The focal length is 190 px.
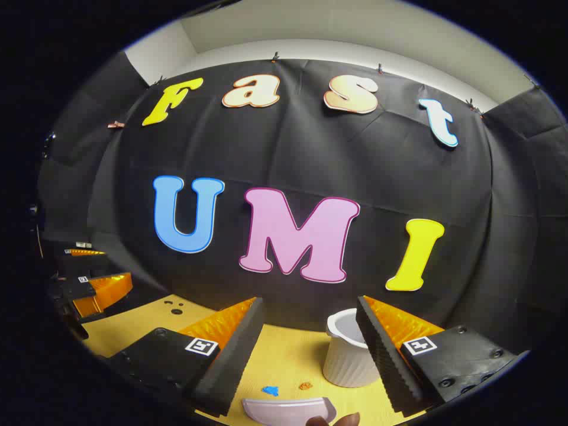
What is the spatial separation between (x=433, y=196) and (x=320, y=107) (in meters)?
0.463

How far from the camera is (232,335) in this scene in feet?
0.264

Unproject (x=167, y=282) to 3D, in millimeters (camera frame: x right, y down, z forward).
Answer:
(-467, 297, 591)

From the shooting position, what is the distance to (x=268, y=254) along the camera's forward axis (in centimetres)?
52.5

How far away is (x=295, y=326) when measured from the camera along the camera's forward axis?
1.827 feet

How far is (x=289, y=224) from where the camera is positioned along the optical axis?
50.8cm

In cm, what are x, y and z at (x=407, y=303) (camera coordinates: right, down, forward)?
(41.0, 35.7, 47.4)

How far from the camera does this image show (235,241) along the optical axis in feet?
1.789

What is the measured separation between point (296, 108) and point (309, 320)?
30.42 inches

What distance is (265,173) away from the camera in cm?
50.9

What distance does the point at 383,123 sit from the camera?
0.447 meters

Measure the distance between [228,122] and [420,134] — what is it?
1.995 feet

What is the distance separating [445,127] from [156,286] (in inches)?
50.61

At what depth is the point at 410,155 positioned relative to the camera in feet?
1.449

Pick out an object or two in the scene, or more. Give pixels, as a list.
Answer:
- yellow bench (291, 361)
- white ribbed garbage bin (348, 355)
- dustpan (289, 409)
